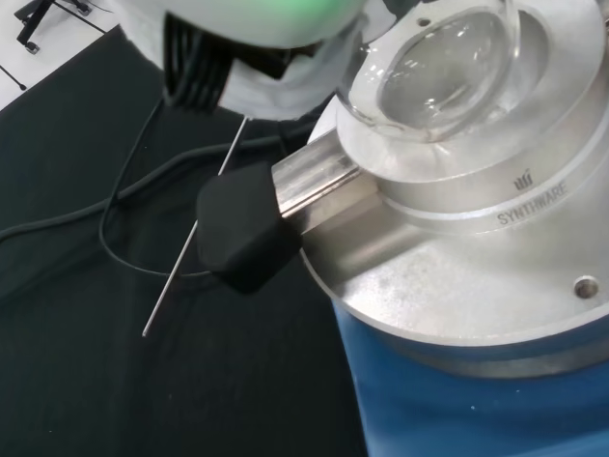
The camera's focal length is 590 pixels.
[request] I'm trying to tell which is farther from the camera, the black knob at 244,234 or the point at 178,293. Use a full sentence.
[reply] Depth comparison of the black knob at 244,234 and the point at 178,293: the farther is the point at 178,293.
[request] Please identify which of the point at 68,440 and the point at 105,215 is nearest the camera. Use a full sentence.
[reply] Between the point at 68,440 and the point at 105,215, the one more in the foreground is the point at 68,440.
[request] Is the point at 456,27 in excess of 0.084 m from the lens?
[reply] Yes
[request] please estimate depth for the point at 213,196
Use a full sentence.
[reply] The point at 213,196 is at a depth of 0.21 m.
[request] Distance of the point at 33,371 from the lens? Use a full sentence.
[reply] The range from the camera to the point at 33,371 is 0.39 m.
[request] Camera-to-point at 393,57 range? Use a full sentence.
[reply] The point at 393,57 sits 0.19 m from the camera.
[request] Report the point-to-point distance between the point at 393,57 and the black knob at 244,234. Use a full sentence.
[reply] The Euclidean distance from the point at 393,57 to the black knob at 244,234 measures 0.07 m.
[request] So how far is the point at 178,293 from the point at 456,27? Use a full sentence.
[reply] The distance from the point at 178,293 to the point at 456,27 is 0.24 m.
